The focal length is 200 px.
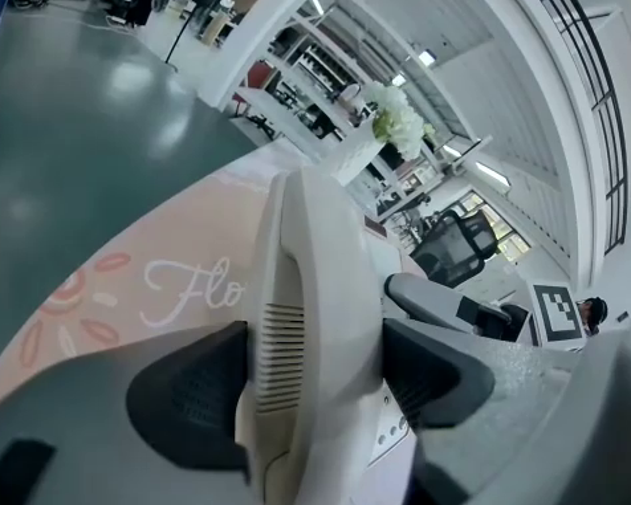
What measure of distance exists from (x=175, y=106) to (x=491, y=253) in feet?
8.775

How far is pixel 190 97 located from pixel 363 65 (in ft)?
18.579

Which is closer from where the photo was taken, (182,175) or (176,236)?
(176,236)

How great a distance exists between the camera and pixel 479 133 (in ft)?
9.408

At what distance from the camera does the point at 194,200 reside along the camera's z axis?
0.215 meters

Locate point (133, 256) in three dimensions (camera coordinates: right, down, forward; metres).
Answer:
(-0.161, 0.009, 0.144)

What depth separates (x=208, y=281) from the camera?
7.38 inches

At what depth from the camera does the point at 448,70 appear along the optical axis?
204.9 centimetres

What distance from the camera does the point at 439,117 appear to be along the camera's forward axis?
1771 millimetres

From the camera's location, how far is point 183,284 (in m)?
0.169

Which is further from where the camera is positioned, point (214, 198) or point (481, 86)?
point (481, 86)

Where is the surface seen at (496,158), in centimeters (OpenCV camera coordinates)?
(363.2, -173.7, 287.0)

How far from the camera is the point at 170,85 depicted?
4.136ft

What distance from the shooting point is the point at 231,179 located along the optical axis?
0.908 ft

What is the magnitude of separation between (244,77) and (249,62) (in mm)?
170

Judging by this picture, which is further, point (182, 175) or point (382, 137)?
point (182, 175)

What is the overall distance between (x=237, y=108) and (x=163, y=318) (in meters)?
3.147
